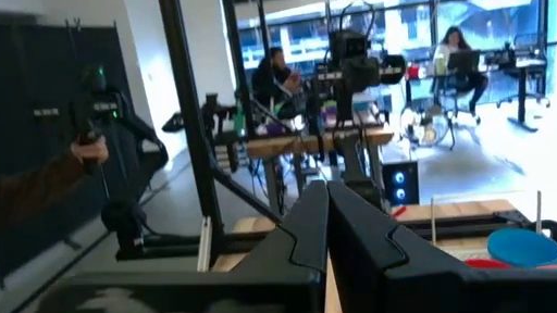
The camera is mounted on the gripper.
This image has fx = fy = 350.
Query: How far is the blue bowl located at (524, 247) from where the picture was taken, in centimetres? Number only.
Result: 68.0
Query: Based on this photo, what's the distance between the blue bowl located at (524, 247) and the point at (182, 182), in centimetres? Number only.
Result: 363.1
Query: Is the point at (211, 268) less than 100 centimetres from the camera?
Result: yes
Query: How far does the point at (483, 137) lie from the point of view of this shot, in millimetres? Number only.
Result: 4003
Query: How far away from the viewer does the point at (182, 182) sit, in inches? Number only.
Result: 156.2
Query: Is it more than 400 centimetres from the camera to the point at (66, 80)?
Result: no
